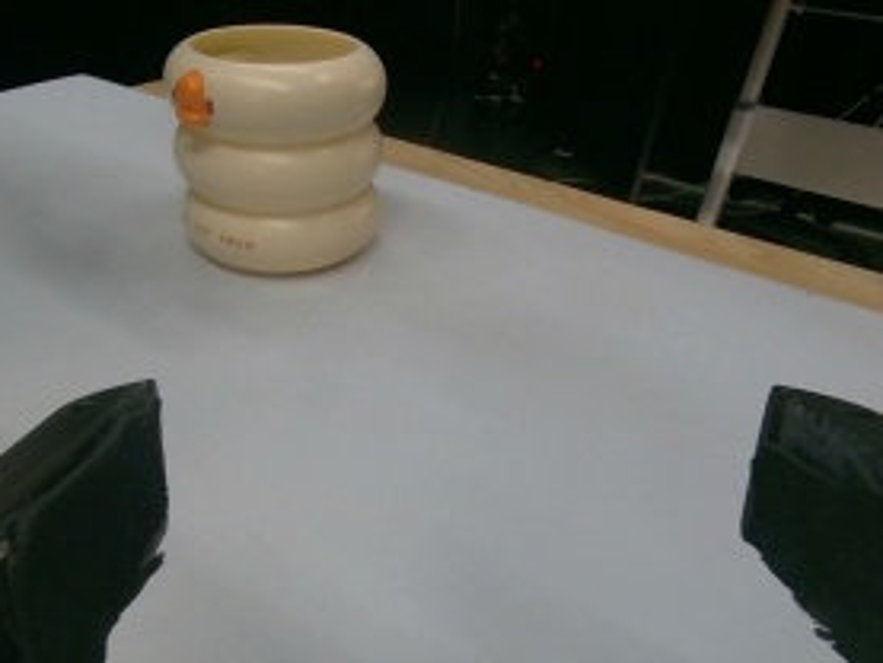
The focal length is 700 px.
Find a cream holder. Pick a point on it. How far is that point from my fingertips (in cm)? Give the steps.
Where the fingertips would meet: at (439, 422), depth ≈ 11.2 cm
Cream holder: at (278, 87), depth ≈ 28.9 cm
Forward = object depth − fingertip depth = 28.9 − 11.2 = 17.7 cm
Right of the fingertips ≈ -5.3 cm
Down from the fingertips ≈ -13.0 cm
Distance = √(forward² + right² + down²) = √(17.7² + (-5.3)² + (-13.0)²) = 22.6 cm
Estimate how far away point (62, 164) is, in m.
0.452
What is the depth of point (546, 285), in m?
0.350
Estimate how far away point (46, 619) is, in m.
0.065
